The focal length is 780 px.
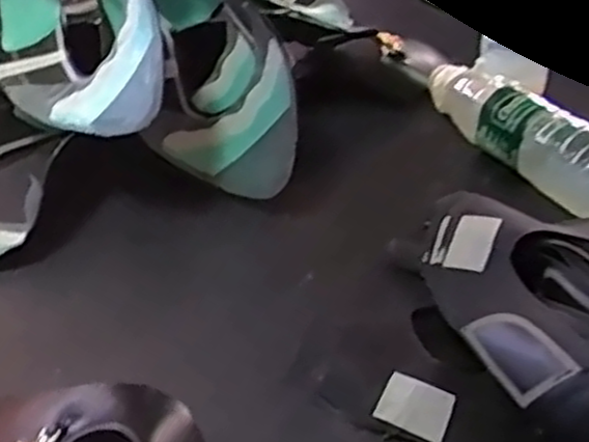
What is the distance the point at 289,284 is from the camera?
569 mm

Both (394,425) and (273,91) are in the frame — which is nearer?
(394,425)

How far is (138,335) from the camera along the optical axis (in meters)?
0.533

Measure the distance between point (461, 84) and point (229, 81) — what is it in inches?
8.53

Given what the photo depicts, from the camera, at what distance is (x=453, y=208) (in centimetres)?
59.8

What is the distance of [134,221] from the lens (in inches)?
24.53

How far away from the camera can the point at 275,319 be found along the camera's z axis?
535mm

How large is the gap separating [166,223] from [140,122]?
0.083 meters

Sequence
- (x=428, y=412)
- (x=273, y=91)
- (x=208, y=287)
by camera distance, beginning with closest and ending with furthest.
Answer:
(x=428, y=412) < (x=208, y=287) < (x=273, y=91)

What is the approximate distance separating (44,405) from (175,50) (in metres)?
0.346

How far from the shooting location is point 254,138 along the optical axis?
649 mm

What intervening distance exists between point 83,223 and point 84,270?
3.10 inches

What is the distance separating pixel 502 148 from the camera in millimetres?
665

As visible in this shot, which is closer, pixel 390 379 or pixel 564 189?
pixel 390 379

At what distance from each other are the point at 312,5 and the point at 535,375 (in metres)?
0.559

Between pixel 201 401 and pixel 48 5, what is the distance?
437mm

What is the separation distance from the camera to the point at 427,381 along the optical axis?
483 mm

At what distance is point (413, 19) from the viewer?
0.990 meters

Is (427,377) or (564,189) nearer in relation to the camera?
(427,377)

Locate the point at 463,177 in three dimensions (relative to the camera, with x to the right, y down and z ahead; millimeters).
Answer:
(146, -37, 676)

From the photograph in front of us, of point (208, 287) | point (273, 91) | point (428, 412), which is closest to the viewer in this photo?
point (428, 412)

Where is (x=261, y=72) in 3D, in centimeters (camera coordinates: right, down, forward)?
(-2.7, -12.3, 64.1)

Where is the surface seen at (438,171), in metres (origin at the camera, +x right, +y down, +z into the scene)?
(0.127, -0.044, 0.688)
